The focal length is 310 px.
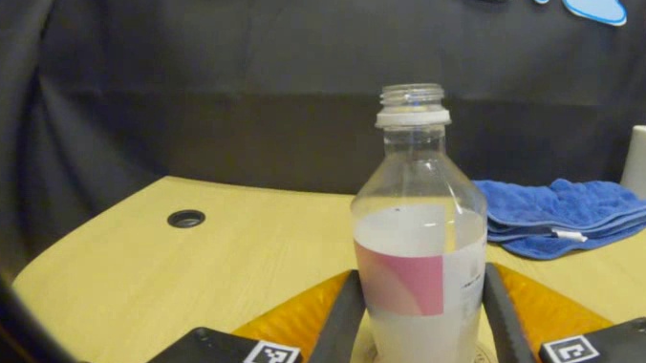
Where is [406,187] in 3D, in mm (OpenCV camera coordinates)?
(31, 3, 111)

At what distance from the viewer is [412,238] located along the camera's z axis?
10.6 cm

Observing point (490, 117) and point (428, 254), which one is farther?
point (490, 117)

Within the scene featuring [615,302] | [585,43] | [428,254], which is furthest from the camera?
[585,43]

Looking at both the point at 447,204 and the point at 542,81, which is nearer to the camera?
the point at 447,204

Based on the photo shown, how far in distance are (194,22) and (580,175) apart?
76.7cm

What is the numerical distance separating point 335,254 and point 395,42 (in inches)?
13.47

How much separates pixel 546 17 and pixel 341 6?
34.1 centimetres

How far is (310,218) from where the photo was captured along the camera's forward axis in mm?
454

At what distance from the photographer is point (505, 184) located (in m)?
0.423

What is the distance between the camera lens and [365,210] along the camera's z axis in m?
0.120

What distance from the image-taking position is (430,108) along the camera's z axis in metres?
0.107

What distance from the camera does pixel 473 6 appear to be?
1.146 feet

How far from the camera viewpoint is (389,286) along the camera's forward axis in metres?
0.117

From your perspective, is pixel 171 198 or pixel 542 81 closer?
pixel 542 81

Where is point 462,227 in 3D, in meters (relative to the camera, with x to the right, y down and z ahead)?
(0.050, 0.021, 0.105)

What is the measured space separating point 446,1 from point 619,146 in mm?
472

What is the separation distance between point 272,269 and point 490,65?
44.4cm

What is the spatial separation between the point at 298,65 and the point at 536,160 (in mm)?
434

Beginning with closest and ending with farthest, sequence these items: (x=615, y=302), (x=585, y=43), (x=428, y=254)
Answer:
1. (x=428, y=254)
2. (x=615, y=302)
3. (x=585, y=43)

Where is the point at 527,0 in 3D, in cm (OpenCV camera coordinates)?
(31.1, -32.8, 32.4)

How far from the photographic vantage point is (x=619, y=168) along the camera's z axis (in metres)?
0.400

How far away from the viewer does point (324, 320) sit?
10.3 centimetres
